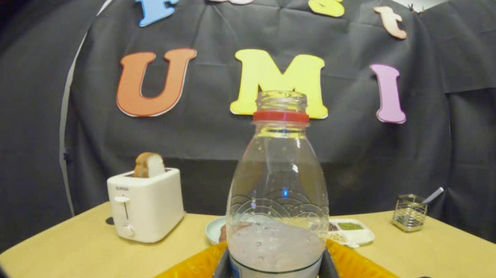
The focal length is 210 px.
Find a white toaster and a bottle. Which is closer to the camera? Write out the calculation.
White toaster: at (144, 197), depth ≈ 37.6 cm
Bottle: at (277, 201), depth ≈ 9.7 cm
Comparison: 9.7 < 37.6
Closer to the camera: bottle
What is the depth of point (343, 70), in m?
0.76
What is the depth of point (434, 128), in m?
0.84
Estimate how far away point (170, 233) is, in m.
0.45
